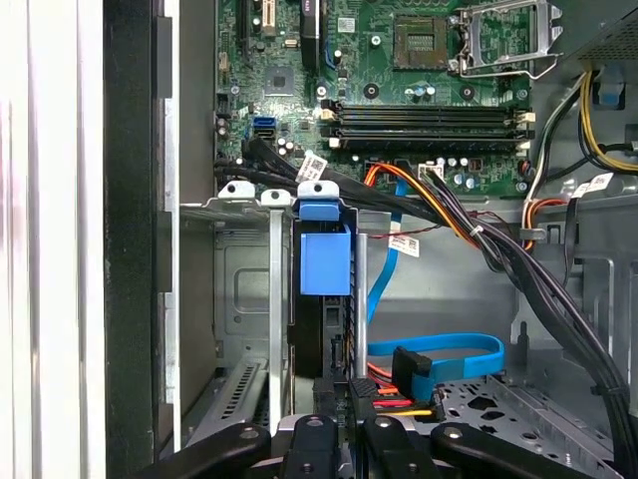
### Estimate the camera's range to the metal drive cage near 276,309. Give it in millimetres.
The estimated depth of the metal drive cage near 276,309 from the camera is 170 mm.

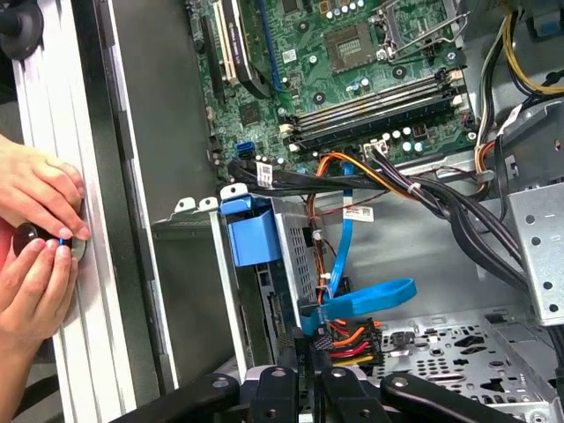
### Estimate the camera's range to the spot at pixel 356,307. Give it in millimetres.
The estimated depth of the spot at pixel 356,307 from the camera is 161 mm.

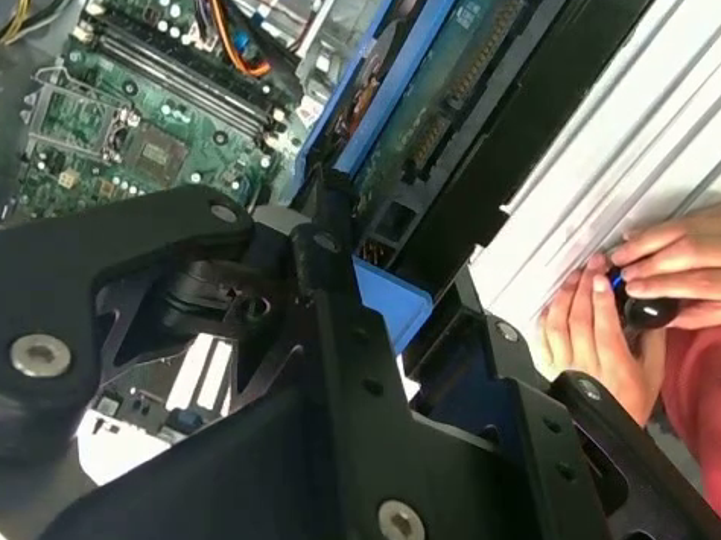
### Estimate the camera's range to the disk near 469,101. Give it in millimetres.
The estimated depth of the disk near 469,101 from the camera is 118 mm.

